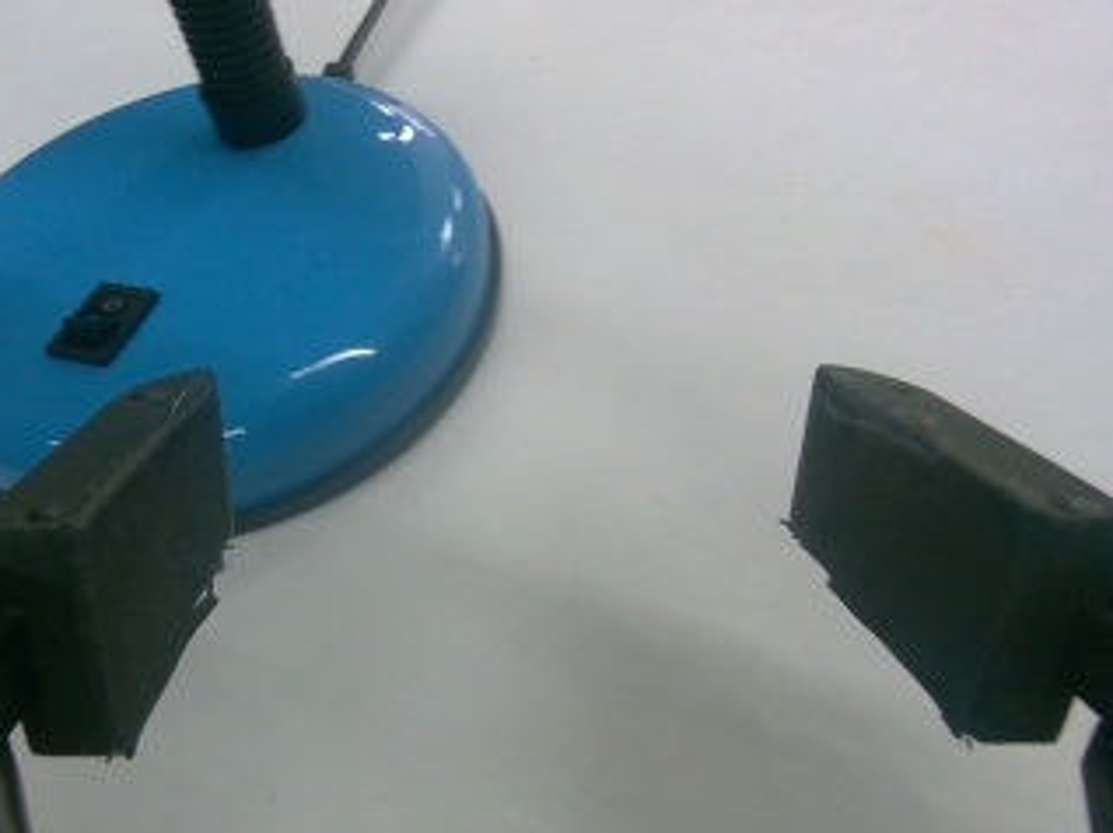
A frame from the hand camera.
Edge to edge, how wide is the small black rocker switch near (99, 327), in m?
0.020
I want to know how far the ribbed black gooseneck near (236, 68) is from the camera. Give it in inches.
7.0
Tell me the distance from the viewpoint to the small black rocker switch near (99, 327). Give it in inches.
6.2
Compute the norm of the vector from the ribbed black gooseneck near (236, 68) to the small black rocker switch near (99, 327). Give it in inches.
2.8
